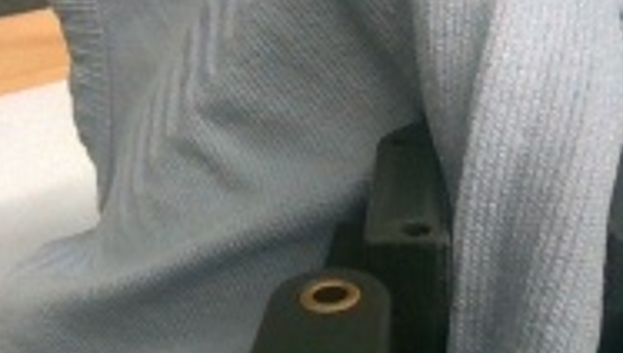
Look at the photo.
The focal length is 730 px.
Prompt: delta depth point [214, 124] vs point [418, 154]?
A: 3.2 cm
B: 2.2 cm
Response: B

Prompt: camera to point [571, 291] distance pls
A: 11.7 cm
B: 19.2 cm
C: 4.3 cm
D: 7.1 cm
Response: D

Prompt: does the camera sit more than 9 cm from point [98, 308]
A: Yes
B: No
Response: A

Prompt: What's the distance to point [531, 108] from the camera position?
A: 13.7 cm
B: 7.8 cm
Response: B

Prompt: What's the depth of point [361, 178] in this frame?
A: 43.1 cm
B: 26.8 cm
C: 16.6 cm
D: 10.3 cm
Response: D

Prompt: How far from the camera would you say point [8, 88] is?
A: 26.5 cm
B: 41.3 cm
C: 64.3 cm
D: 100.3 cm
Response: B

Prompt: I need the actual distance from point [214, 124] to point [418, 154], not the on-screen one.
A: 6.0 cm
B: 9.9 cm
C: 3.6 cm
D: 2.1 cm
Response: C

